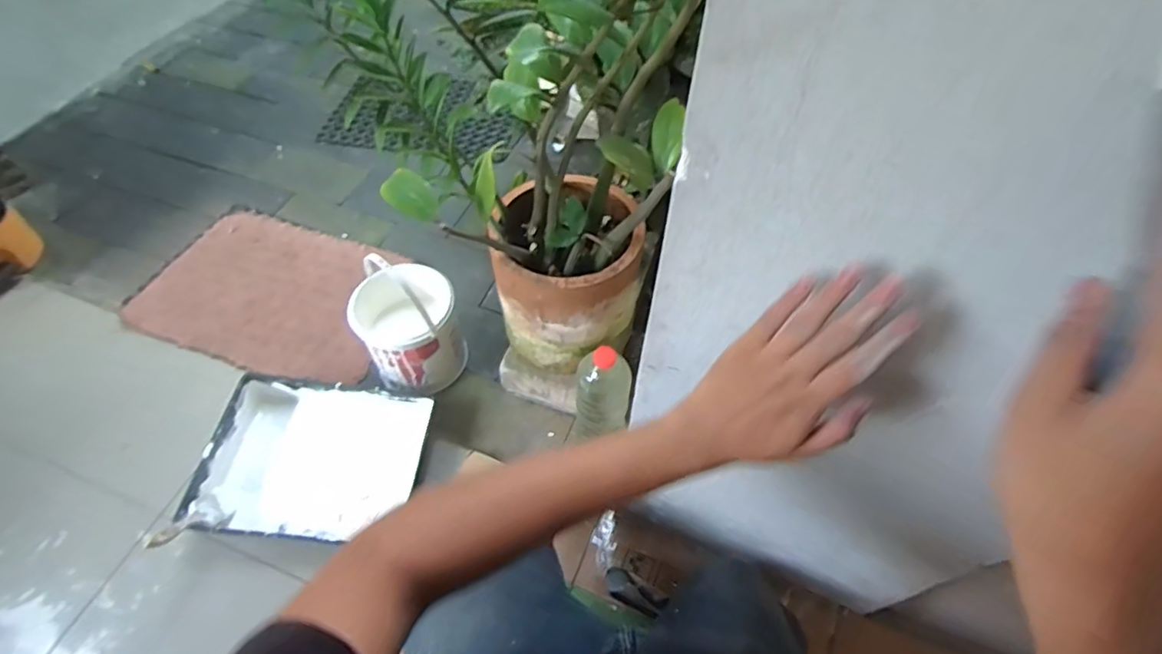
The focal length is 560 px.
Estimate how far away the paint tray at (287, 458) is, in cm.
100.2
